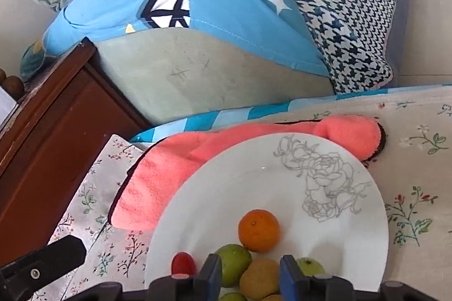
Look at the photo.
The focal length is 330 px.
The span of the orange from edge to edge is 3.1 centimetres.
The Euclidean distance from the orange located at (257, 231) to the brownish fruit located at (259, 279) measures 3.6 centimetres.
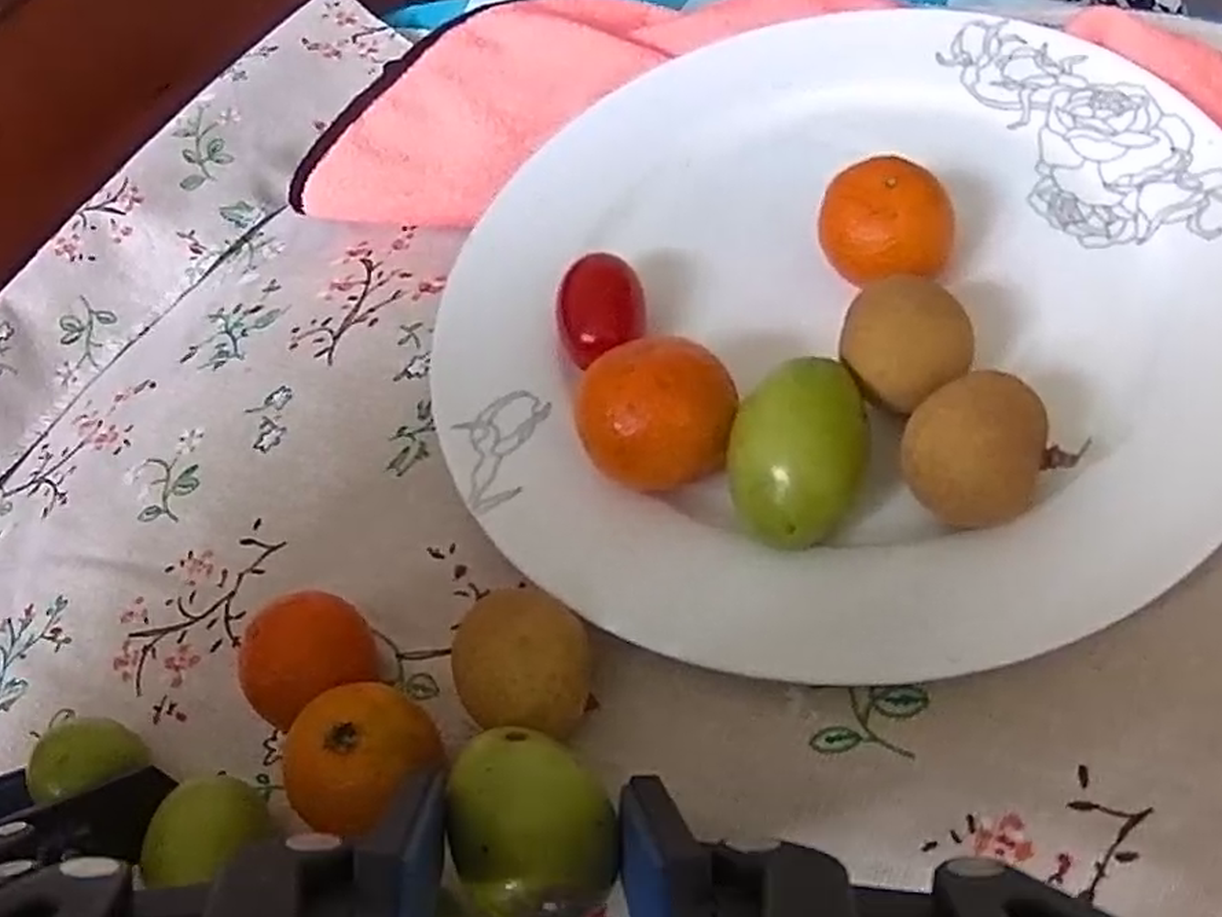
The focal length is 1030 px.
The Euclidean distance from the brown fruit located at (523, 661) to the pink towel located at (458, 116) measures 19.9 centimetres.
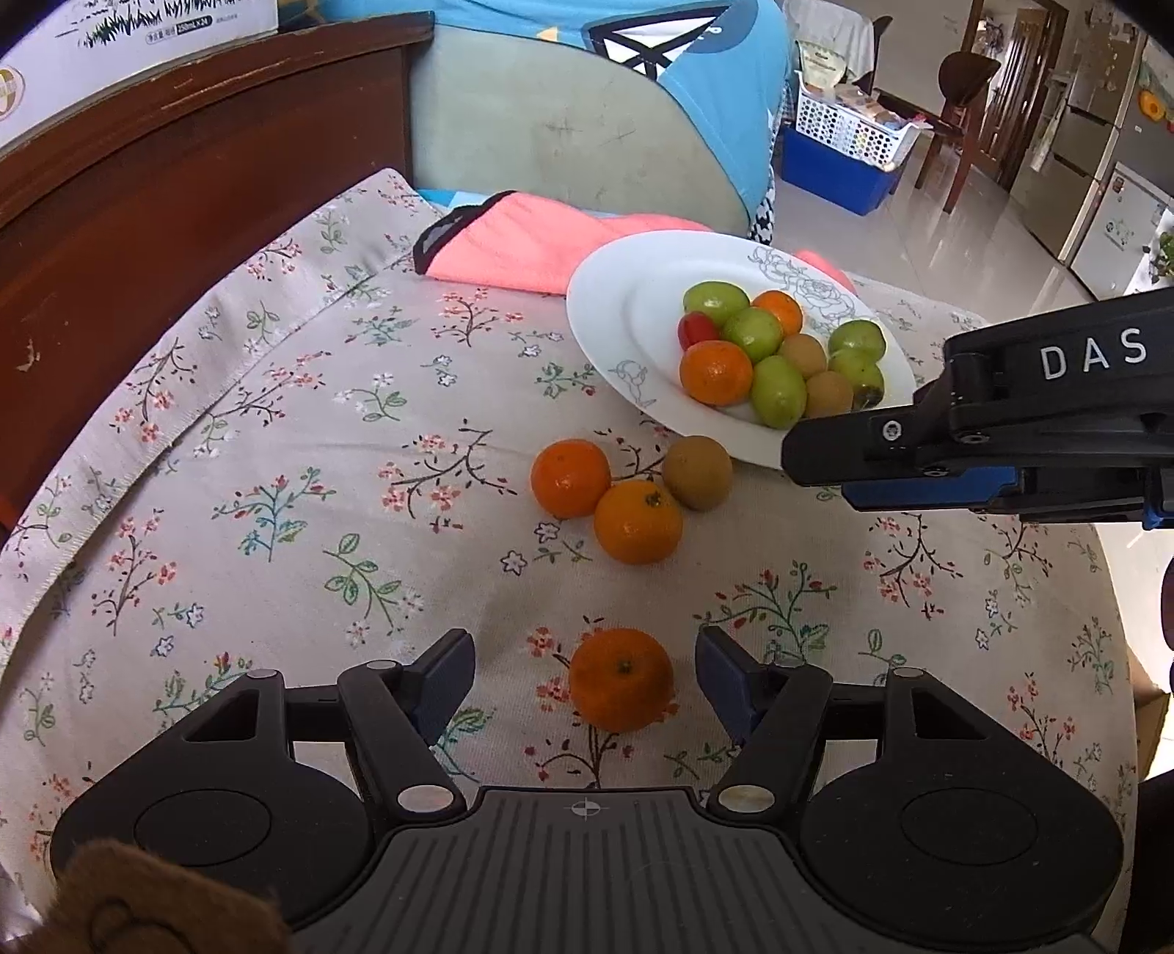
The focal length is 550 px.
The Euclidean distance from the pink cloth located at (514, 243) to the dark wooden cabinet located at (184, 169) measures 20.6 centimetres.
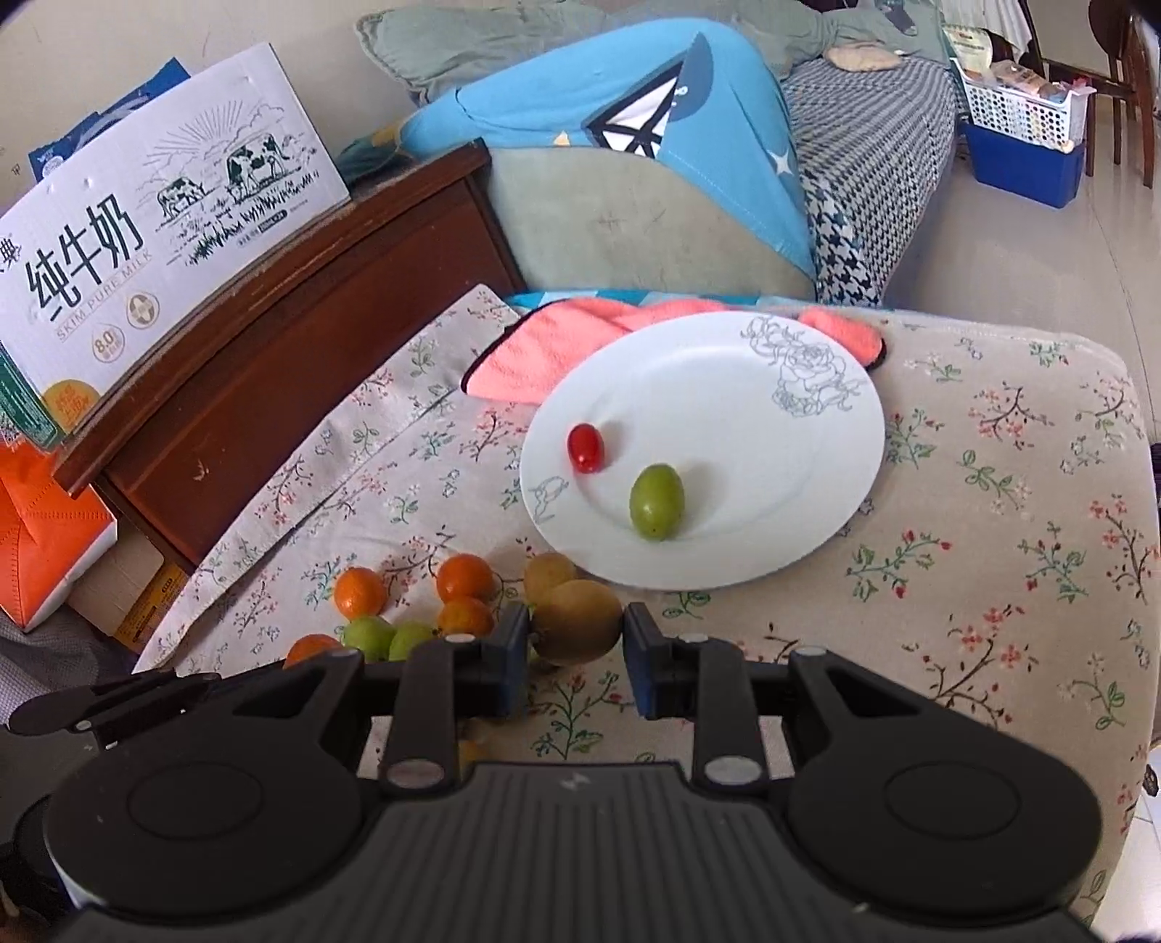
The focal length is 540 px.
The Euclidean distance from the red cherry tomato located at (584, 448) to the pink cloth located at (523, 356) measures 12.5 centimetres.
